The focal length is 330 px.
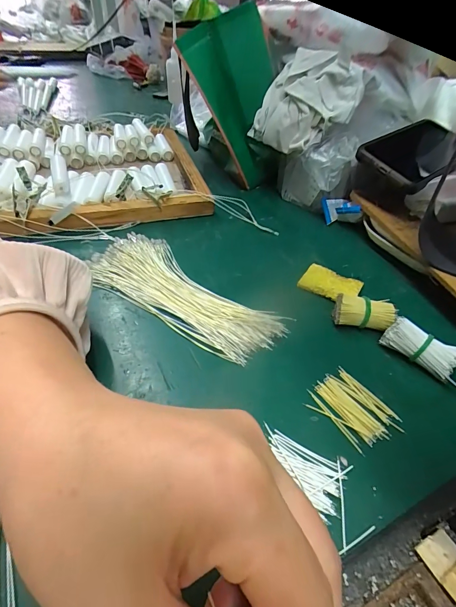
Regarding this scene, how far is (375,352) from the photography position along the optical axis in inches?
10.55

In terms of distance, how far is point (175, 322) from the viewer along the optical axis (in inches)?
11.11

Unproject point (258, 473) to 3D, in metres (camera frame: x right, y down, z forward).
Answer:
(0.009, 0.047, 0.092)

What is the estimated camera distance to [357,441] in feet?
0.704

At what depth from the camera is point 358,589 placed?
0.152 meters

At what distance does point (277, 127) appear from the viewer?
39.2 centimetres

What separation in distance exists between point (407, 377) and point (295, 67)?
356 mm

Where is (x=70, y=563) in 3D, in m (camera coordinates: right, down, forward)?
(-0.040, 0.066, 0.084)

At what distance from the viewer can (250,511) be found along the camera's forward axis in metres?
0.086

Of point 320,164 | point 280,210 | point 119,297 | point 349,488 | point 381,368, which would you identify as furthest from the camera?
point 280,210

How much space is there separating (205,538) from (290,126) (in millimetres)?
405

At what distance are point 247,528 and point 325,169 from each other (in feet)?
1.241

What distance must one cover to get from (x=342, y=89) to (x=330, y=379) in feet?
1.045

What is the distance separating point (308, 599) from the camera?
0.085 m

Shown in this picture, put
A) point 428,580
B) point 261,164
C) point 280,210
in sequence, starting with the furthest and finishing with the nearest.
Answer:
point 261,164 → point 280,210 → point 428,580

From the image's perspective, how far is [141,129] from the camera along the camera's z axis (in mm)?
547

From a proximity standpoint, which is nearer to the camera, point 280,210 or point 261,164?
point 280,210

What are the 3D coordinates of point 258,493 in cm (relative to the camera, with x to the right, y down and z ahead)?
(0.8, 5.1, 8.8)

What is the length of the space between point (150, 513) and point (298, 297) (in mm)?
249

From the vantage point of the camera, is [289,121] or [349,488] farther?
[289,121]

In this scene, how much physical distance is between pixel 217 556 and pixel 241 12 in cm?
48.3

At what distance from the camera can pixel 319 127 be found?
0.379 meters

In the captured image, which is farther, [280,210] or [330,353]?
[280,210]
